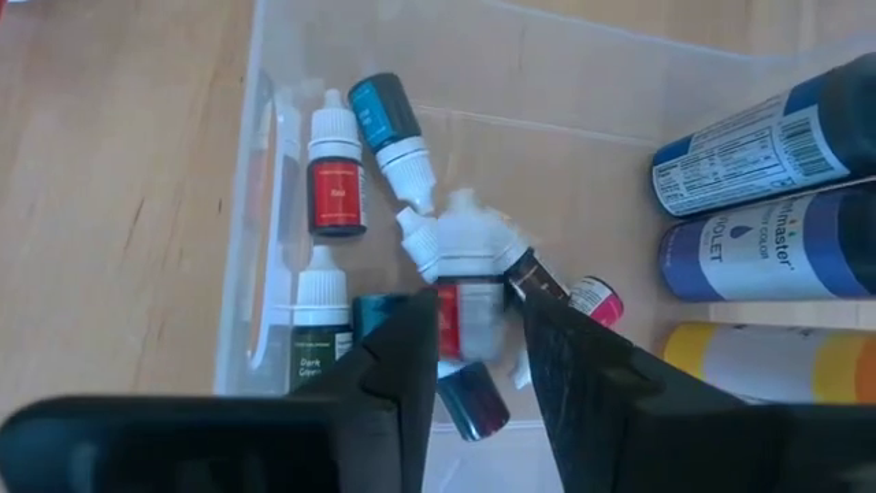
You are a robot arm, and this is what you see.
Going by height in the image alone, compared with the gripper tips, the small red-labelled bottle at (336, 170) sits higher.
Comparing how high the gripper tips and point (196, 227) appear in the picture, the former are lower.
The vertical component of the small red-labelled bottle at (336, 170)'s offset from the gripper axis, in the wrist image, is 3.0 centimetres up.
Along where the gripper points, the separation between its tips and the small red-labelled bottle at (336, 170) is 4.2 centimetres.
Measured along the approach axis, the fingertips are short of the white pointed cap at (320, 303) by 2.2 centimetres.
